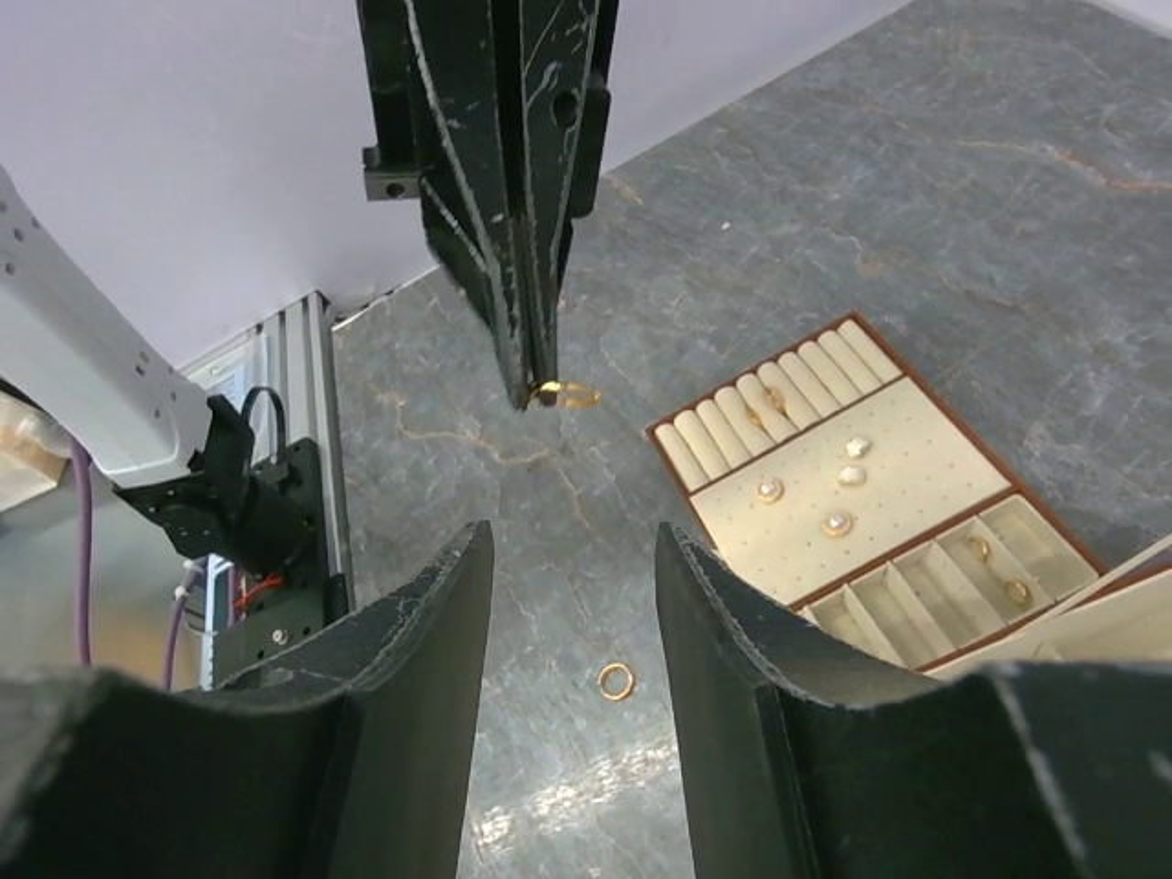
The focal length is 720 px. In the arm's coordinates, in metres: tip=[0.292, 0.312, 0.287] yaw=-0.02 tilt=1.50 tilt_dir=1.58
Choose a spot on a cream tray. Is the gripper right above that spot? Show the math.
Cream tray: at (835, 484)
Spot straight below the gripper: (770, 785)
Error right in the image ≈ 0.064 m
Error up in the image ≈ 0.146 m
Image right, in the arm's axes = (cos(yaw), sin(yaw)) = (cos(-0.02), sin(-0.02)) = (1.000, -0.020)
Image up, in the arm's axes = (-sin(yaw), cos(yaw)) = (0.020, 1.000)
Move = error right * image right + error up * image up = 0.064 * (1.000, -0.020) + 0.146 * (0.020, 1.000) = (0.067, 0.145) m
Goal = tip + move = (0.292, 0.312) + (0.067, 0.145) = (0.359, 0.457) m
Distance to move = sqrt(0.067^2 + 0.145^2) = 0.160 m
Lined up (within 0.02 m)? 0.160 >= 0.02, so no
